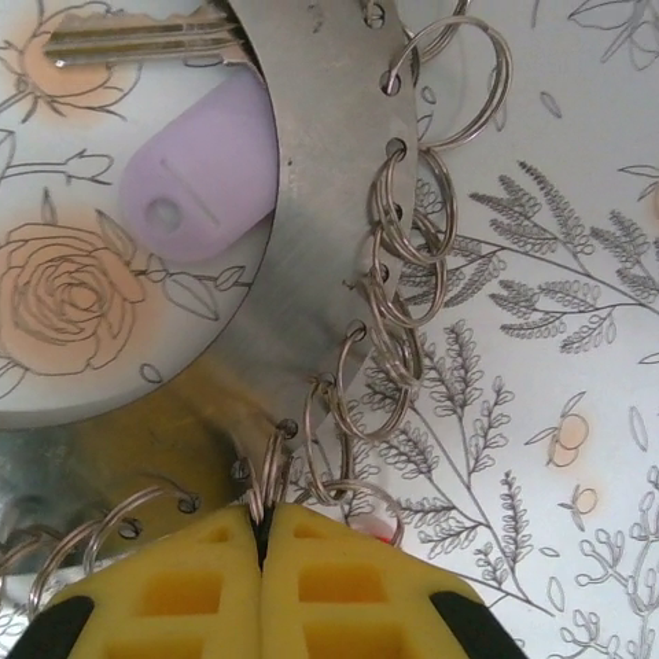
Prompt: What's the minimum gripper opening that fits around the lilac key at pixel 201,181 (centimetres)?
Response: 2.3 centimetres

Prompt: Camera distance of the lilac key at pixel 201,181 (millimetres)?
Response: 95 millimetres

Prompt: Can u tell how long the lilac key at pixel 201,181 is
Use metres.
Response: 0.033 metres

